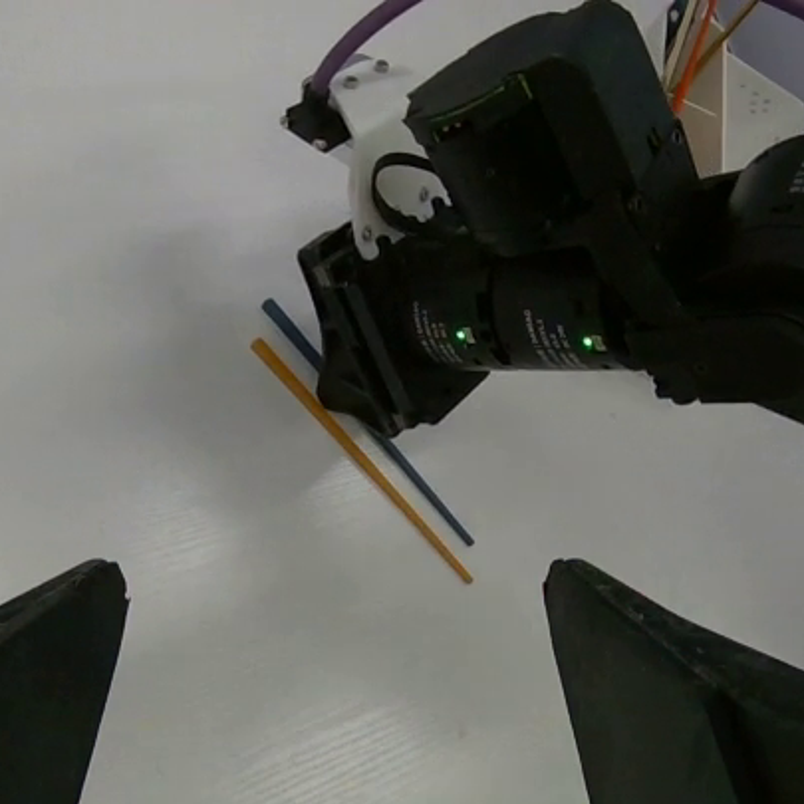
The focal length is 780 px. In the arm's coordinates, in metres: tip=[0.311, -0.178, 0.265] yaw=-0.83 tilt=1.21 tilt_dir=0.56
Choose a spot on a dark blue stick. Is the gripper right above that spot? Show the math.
Dark blue stick: pixel (272, 308)
Where the gripper would land: (127, 656)
Error right in the image ≈ 0.065 m
Error up in the image ≈ 0.197 m
Image right, in the arm's axes = (cos(yaw), sin(yaw)) = (cos(-0.83), sin(-0.83)) = (0.675, -0.738)
Image up, in the arm's axes = (-sin(yaw), cos(yaw)) = (0.738, 0.675)
Move = error right × image right + error up × image up = 0.065 × (0.675, -0.738) + 0.197 × (0.738, 0.675) = (0.189, 0.085) m
Target = tip + move = (0.311, -0.178) + (0.189, 0.085) = (0.500, -0.093) m
Length of the move = √(0.189² + 0.085²) = 0.207 m
Lined up (within 0.02 m)? 0.207 ≥ 0.02, so no
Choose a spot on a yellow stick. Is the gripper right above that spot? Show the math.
Yellow stick: pixel (265, 352)
Where the gripper would land: (127, 656)
Error right in the image ≈ 0.061 m
Error up in the image ≈ 0.168 m
Image right, in the arm's axes = (cos(yaw), sin(yaw)) = (cos(-0.83), sin(-0.83)) = (0.675, -0.738)
Image up, in the arm's axes = (-sin(yaw), cos(yaw)) = (0.738, 0.675)
Move = error right × image right + error up × image up = 0.061 × (0.675, -0.738) + 0.168 × (0.738, 0.675) = (0.165, 0.068) m
Target = tip + move = (0.311, -0.178) + (0.165, 0.068) = (0.476, -0.110) m
Length of the move = √(0.165² + 0.068²) = 0.178 m
Lined up (within 0.02 m)? 0.178 ≥ 0.02, so no
